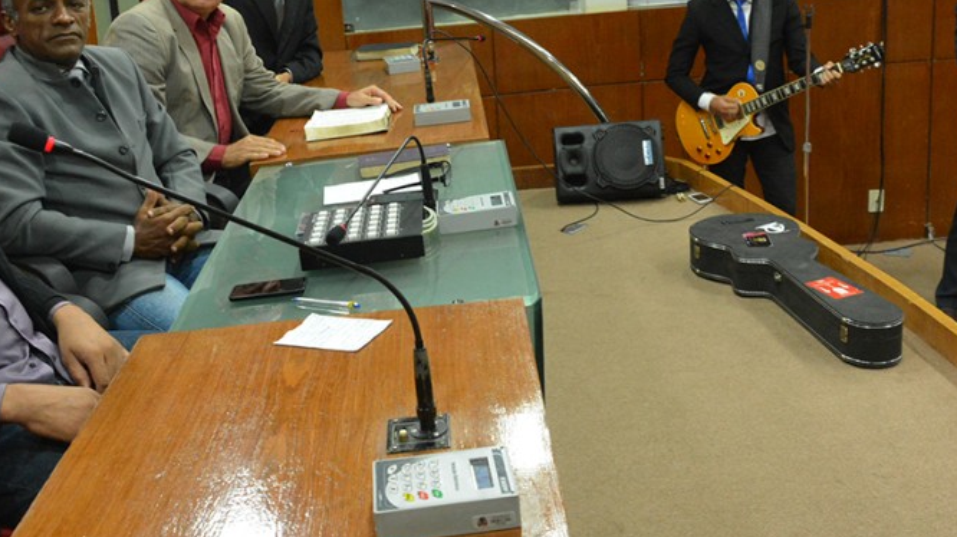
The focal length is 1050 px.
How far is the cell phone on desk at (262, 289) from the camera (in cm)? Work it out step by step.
Edges: (229, 294), (305, 285)
Real span across the line of sight ≈ 12.8 cm
Span in the image = √((305 - 229)² + (294 - 285)²) = 77 px
Distance from the camera = focal length · real span / span in the image = 1050 · 12.8 / 77 = 174.5 cm
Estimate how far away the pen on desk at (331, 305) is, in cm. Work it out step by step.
Edges: (294, 302), (361, 307)
Real span across the line of sight ≈ 10.8 cm
Span in the image = √((361 - 294)² + (307 - 302)²) = 67 px
Distance from the camera = focal length · real span / span in the image = 1050 · 10.8 / 67 = 169.3 cm
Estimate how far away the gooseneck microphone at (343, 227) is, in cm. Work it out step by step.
Edges: (420, 141), (331, 246)
Real span across the line of sight ≈ 25.9 cm
Span in the image = √((420 - 331)² + (246 - 141)²) = 138 px
Distance from the camera = focal length · real span / span in the image = 1050 · 25.9 / 138 = 197.1 cm
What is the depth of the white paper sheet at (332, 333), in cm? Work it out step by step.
Edges: (275, 343), (391, 322)
Real span across the line of sight ≈ 17.2 cm
Span in the image = √((391 - 275)² + (343 - 322)²) = 118 px
Distance from the camera = focal length · real span / span in the image = 1050 · 17.2 / 118 = 153.1 cm
